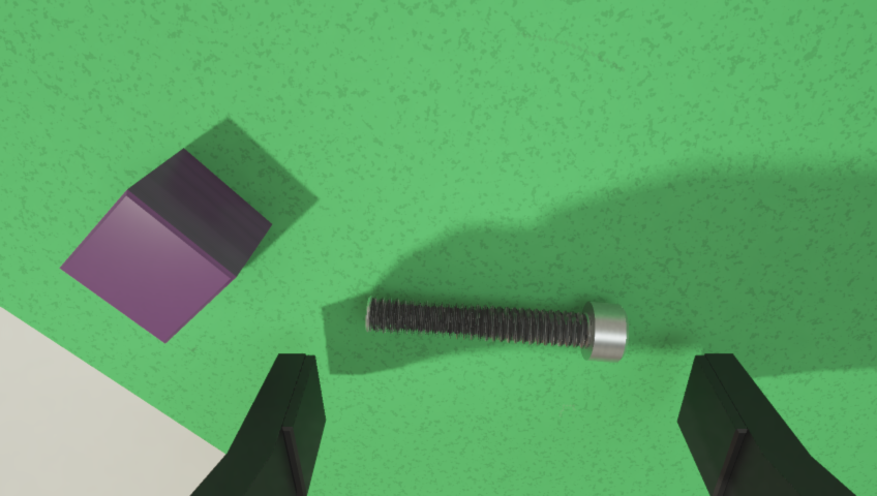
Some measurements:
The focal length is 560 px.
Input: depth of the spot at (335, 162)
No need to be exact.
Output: 110 millimetres
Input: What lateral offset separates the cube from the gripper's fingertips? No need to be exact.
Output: Left 59 millimetres
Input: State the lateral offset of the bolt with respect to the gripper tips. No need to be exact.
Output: Right 12 millimetres
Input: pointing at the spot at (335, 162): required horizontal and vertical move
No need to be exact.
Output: Left 34 millimetres, then up 45 millimetres
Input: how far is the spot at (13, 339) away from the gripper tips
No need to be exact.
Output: 116 millimetres
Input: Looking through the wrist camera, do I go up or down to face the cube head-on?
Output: Up
